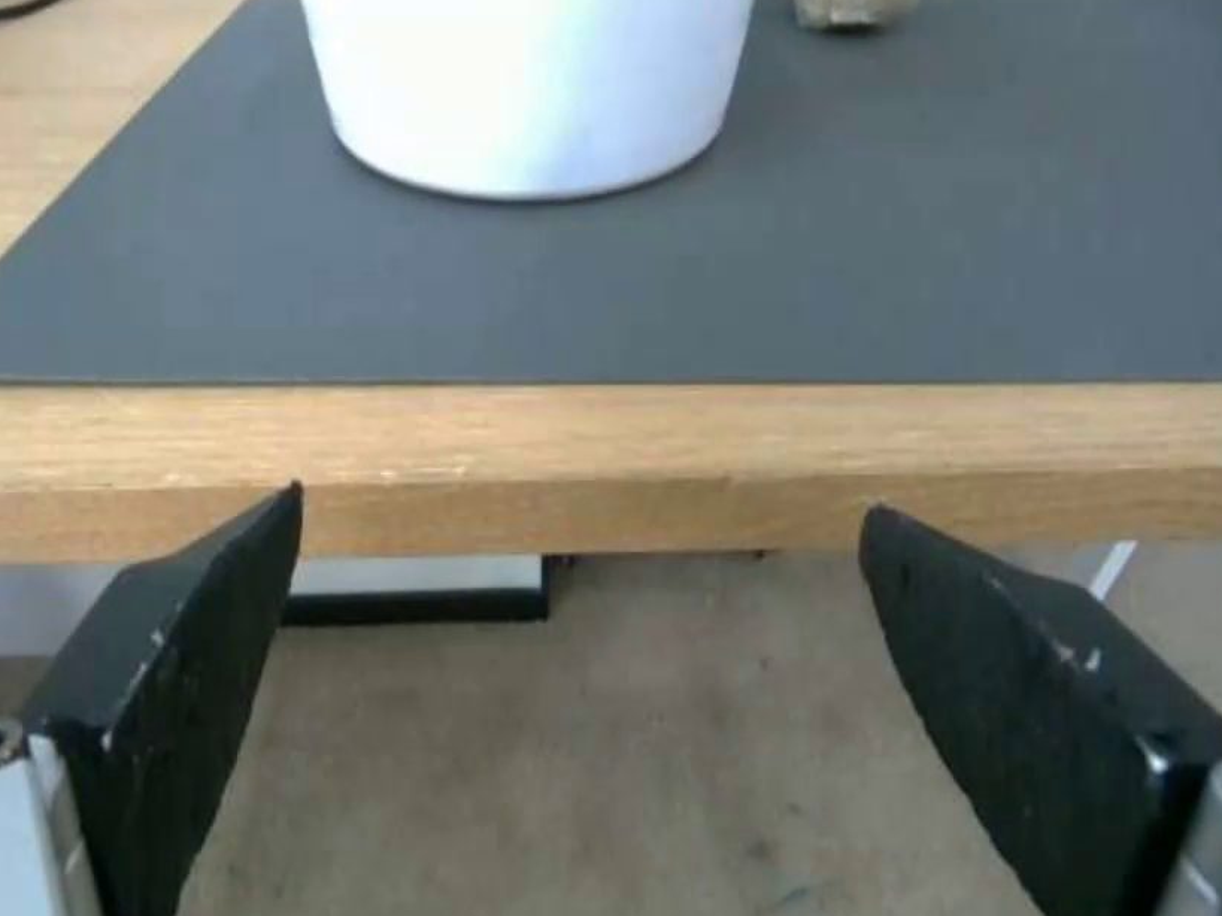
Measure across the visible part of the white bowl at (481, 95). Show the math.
Physical size ~ 17.1 cm
Edge pixels: (326, 95), (728, 95)
Size in pixels = 728 - 326 = 402 px
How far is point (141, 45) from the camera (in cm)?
44.9
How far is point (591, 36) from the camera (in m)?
0.251
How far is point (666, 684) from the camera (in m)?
1.154
